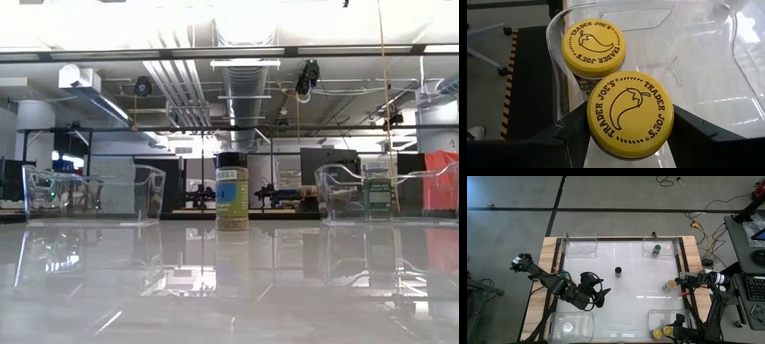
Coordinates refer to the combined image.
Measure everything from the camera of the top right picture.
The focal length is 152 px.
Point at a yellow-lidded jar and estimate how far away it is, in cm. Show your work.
Pixel: (629, 113)
Opposite edges: (587, 114), (673, 114)
Apparent size = 673 − 587 = 86 px
Actual size ≈ 4.7 cm
Depth = focal length × actual size ÷ apparent size = 152 × 4.7 ÷ 86 = 8.3 cm
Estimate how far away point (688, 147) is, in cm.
7.2
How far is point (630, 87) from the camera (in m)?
0.090
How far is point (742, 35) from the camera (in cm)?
27.5
